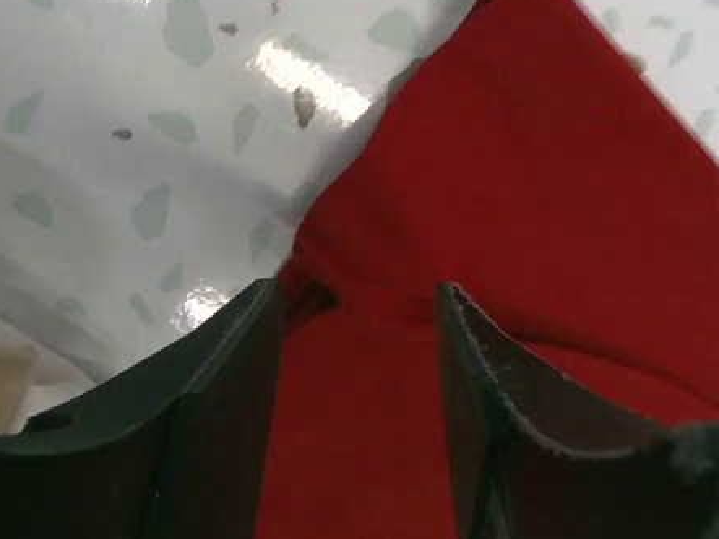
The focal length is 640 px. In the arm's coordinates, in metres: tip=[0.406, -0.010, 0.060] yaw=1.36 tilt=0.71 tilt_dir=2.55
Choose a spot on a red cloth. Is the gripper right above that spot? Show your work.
Red cloth: at (528, 176)
Spot straight below the gripper: (313, 237)
Offset right in the picture ≈ 0.076 m
Offset up in the picture ≈ 0.015 m
Picture right, in the arm's axes = (cos(yaw), sin(yaw)) = (cos(1.36), sin(1.36)) = (0.209, 0.978)
Picture up, in the arm's axes = (-sin(yaw), cos(yaw)) = (-0.978, 0.209)
Move = offset right * picture right + offset up * picture up = 0.076 * (0.209, 0.978) + 0.015 * (-0.978, 0.209) = (0.001, 0.077) m
New position = tip + move = (0.406, -0.010) + (0.001, 0.077) = (0.407, 0.067) m
Length of the move = sqrt(0.001^2 + 0.077^2) = 0.077 m
Lined up (within 0.02 m)? 0.077 >= 0.02, so no
